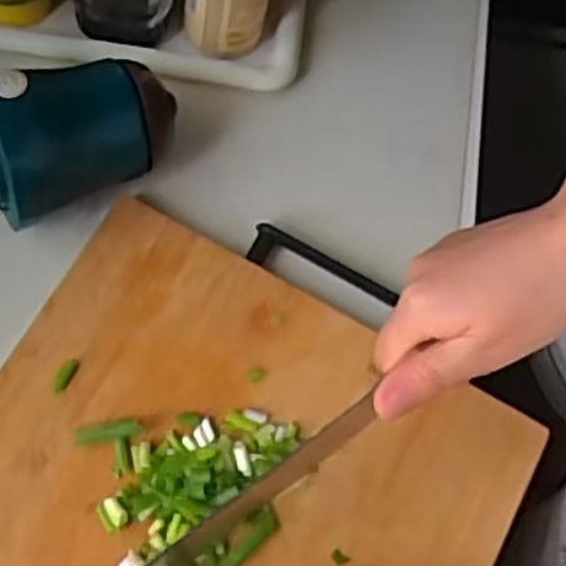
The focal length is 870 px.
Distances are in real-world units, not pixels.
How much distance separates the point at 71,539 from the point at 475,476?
0.23 metres

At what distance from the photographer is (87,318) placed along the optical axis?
0.52 meters

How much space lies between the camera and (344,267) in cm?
56.7

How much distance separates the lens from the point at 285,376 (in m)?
0.53

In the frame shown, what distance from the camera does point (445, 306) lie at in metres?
0.41

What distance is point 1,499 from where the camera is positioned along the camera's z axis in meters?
0.47

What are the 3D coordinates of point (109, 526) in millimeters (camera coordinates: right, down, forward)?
(-96, 133, 472)

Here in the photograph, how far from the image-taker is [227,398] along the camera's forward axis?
52.3 centimetres

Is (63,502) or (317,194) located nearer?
(63,502)

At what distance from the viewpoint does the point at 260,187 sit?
0.59 metres

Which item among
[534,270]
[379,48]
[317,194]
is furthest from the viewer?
[379,48]

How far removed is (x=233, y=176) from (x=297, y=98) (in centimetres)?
7.6

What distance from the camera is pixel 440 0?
0.69 metres

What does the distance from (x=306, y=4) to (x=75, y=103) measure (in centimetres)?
22.5

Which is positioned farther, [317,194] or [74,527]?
[317,194]

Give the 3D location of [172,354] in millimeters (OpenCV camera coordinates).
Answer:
(-68, 43, 524)

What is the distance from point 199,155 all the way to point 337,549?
0.888 feet

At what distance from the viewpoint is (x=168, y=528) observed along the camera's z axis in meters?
0.48

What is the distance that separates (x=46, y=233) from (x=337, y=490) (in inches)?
9.43

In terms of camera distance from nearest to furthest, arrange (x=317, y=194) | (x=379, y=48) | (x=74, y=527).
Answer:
(x=74, y=527) → (x=317, y=194) → (x=379, y=48)

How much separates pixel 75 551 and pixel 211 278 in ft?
0.59

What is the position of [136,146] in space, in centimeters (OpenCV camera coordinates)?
(-9.3, -8.6, 53.9)
